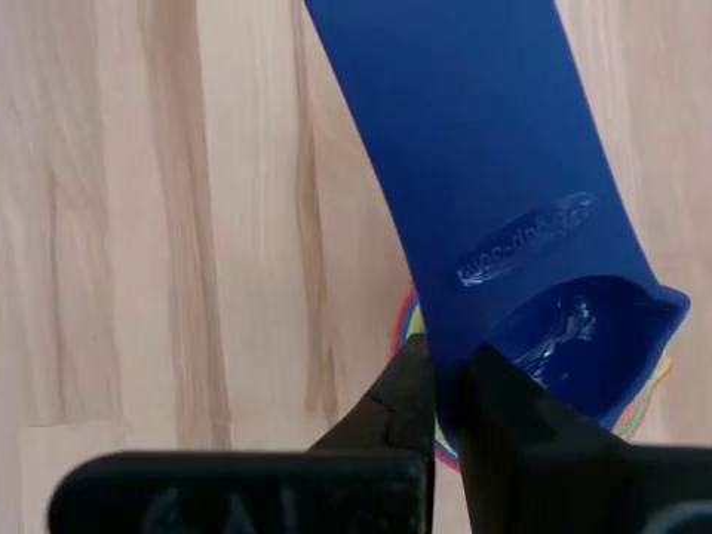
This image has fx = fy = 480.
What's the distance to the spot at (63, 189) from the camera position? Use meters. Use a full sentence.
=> Along the camera's viewing axis, the spot at (63, 189) is 0.22 meters out.
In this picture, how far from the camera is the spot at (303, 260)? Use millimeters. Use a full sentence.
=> The distance from the camera to the spot at (303, 260) is 211 millimeters.
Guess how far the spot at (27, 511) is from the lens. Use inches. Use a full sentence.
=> The spot at (27, 511) is at a depth of 9 inches.
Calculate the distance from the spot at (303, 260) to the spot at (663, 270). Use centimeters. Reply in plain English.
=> Straight-line distance, the spot at (303, 260) to the spot at (663, 270): 16 centimeters.
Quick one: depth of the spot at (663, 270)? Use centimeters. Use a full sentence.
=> The depth of the spot at (663, 270) is 20 centimeters.
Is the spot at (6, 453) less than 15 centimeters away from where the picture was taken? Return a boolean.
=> False
